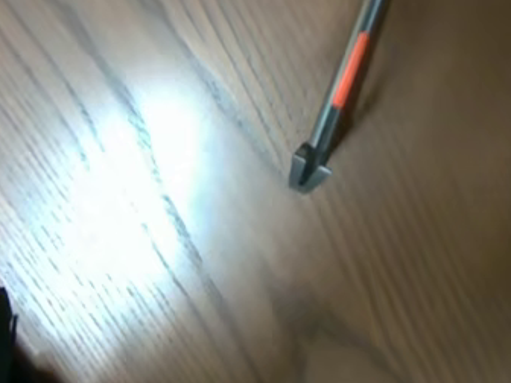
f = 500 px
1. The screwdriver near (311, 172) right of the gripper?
Yes.
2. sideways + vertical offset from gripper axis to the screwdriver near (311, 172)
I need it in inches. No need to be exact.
Go 1in right and 2in down.
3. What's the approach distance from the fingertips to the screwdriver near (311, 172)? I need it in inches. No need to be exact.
Around 6in to go.
